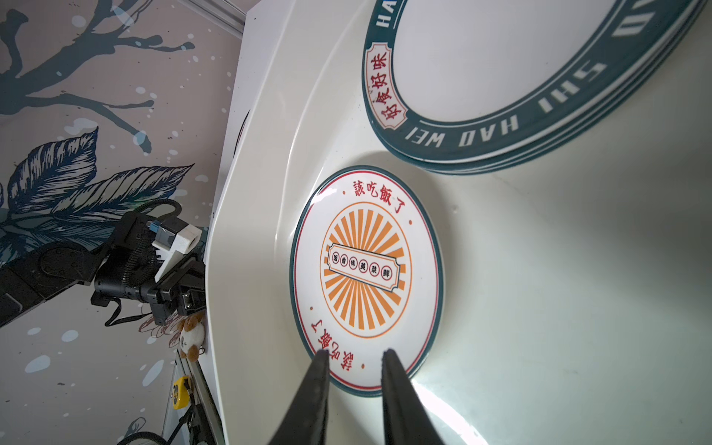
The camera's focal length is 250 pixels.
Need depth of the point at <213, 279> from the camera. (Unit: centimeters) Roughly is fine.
27
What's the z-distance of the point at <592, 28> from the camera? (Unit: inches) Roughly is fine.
5
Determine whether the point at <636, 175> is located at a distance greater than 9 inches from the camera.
no
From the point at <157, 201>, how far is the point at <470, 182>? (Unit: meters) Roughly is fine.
0.65
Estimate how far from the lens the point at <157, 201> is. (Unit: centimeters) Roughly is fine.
56
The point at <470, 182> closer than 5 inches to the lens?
no
